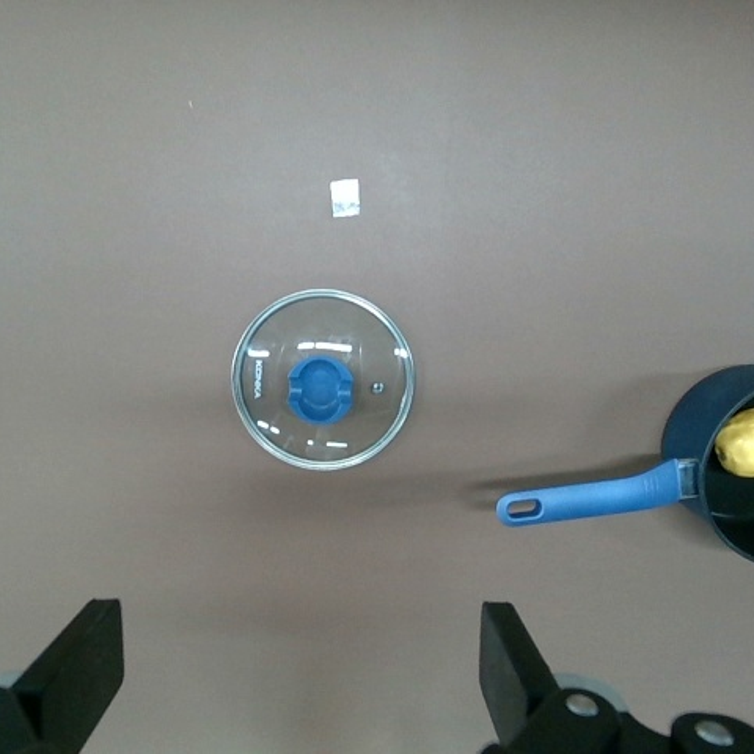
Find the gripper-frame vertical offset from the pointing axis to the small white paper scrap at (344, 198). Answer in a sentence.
For the arm to point straight at the small white paper scrap at (344, 198), its up/down shift in the gripper frame is 19.4 cm up.
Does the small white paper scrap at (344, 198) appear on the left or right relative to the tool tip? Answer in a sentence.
To grasp the small white paper scrap at (344, 198), the jaws have to slide right.
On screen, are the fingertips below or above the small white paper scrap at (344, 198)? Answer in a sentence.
The fingertips appear below the small white paper scrap at (344, 198) in the image.
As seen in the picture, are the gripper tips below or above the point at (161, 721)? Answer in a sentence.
The gripper tips appear above the point at (161, 721) in the picture.
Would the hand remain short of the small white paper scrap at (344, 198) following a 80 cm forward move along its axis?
no
